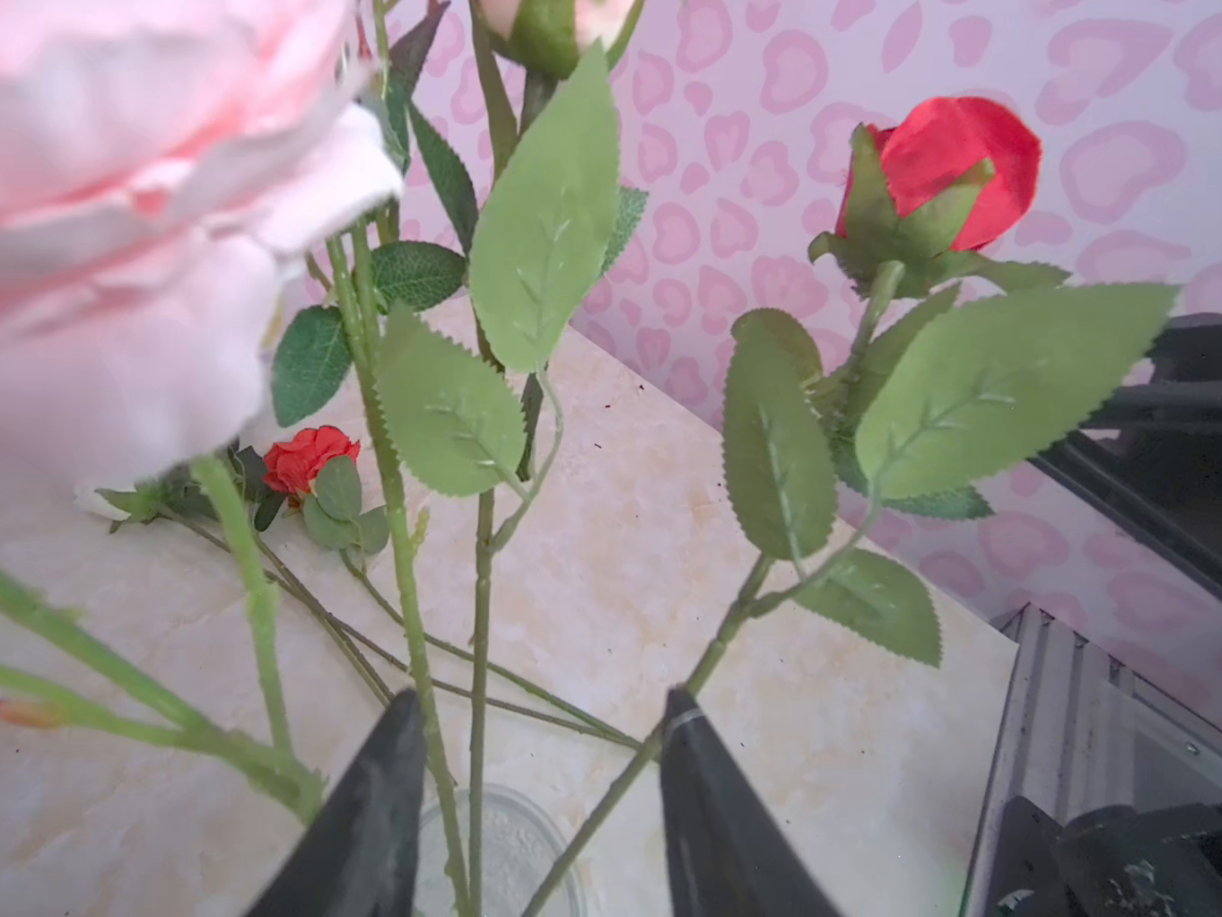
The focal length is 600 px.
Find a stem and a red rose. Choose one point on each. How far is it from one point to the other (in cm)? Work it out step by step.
Stem: at (737, 612), depth ≈ 16.1 cm
Red rose: at (952, 134), depth ≈ 19.5 cm
Offset across the image ≈ 15.6 cm
Depth offset = 19.5 - 16.1 = 3.4 cm
Straight-line distance = √(offset across the image² + depth offset²) = √(15.6² + 3.4²) = 16.0 cm
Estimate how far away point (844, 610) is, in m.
0.171
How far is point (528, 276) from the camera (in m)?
0.156
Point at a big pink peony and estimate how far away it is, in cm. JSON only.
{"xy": [37, 144], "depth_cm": 4.0}
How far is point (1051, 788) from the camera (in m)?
0.465
